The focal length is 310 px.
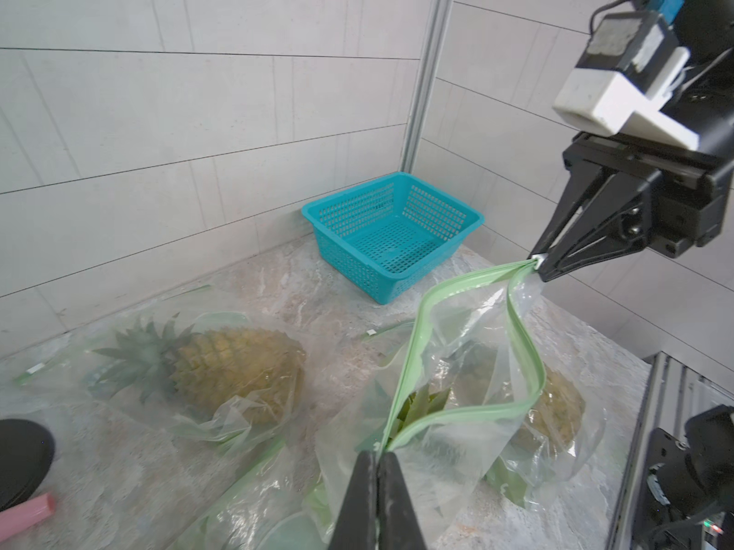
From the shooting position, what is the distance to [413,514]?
6.5 centimetres

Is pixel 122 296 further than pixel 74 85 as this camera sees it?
Yes

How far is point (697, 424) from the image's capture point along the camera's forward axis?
1.169 feet

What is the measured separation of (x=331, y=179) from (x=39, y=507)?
25.01 inches

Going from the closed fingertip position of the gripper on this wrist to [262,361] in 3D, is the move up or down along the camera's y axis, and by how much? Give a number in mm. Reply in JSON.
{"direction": "down", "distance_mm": 39}

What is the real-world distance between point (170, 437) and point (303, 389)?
165mm

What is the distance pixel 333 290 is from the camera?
1.963 feet

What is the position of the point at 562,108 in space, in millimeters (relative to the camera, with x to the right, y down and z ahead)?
(128, -101, 199)

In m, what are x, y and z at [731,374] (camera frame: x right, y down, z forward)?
(0.690, 0.175, 0.540)

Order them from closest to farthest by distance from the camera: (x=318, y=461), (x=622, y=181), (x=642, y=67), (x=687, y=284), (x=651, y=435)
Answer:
1. (x=642, y=67)
2. (x=622, y=181)
3. (x=318, y=461)
4. (x=651, y=435)
5. (x=687, y=284)

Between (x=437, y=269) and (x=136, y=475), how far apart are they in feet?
1.918

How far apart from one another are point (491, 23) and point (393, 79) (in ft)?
0.709

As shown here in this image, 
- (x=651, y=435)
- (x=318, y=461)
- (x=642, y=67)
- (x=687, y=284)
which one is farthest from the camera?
(x=687, y=284)

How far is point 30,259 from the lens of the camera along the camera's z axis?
1.380 feet

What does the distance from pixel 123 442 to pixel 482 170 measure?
0.801m

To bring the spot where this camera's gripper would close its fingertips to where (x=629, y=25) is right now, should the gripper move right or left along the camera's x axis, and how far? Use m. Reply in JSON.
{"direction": "right", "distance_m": 0.139}

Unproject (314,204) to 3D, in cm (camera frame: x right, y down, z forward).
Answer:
(-10.2, -12.7, 61.4)

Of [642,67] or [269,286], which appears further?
[269,286]

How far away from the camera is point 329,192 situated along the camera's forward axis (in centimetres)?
73.0

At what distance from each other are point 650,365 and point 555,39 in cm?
61.3

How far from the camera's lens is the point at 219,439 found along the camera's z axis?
1.027 feet

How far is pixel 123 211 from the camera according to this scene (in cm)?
47.2

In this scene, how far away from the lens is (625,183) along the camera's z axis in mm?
204

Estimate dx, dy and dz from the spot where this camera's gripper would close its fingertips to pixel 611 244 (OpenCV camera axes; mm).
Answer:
(185, -76, 138)

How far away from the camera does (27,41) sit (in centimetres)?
34.8

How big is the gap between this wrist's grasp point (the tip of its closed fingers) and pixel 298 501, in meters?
0.330

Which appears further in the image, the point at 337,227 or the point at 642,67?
the point at 337,227
